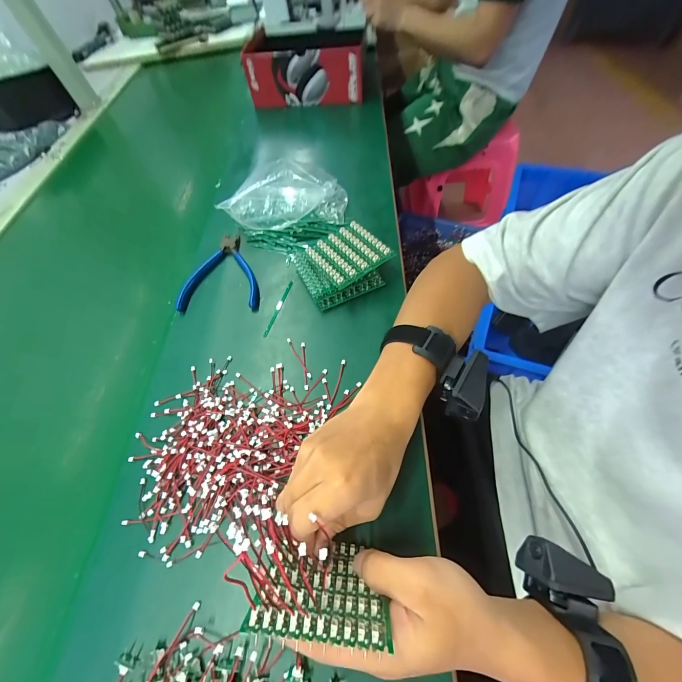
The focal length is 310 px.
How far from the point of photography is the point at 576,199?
0.908 ft

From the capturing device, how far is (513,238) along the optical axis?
304mm

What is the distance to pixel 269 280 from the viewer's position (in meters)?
0.417

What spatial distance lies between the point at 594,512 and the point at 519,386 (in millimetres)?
185

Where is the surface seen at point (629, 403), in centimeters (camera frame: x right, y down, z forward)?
(26.1, 5.7, 28.0)

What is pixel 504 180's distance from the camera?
1.214 metres

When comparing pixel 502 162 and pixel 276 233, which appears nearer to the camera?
pixel 276 233

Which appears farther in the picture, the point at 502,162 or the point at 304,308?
the point at 502,162

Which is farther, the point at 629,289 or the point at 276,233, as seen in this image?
the point at 276,233

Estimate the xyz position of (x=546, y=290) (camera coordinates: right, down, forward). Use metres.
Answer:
(0.196, -0.049, 0.295)

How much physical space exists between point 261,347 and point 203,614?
0.795ft

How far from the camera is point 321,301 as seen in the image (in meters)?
0.379

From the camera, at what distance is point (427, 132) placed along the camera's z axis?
0.990 metres

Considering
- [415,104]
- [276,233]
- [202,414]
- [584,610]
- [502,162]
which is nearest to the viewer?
[584,610]

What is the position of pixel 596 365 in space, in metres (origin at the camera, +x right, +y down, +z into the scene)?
(0.240, 0.023, 0.291)

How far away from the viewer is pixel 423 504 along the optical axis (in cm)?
27.4

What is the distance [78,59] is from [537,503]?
1706 millimetres

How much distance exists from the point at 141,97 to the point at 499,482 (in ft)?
5.036

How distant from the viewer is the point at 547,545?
233 mm

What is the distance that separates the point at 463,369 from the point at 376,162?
434 mm

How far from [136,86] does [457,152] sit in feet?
3.643

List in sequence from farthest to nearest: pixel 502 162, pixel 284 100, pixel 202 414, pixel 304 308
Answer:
pixel 502 162 → pixel 284 100 → pixel 304 308 → pixel 202 414

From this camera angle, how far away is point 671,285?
22.9 centimetres
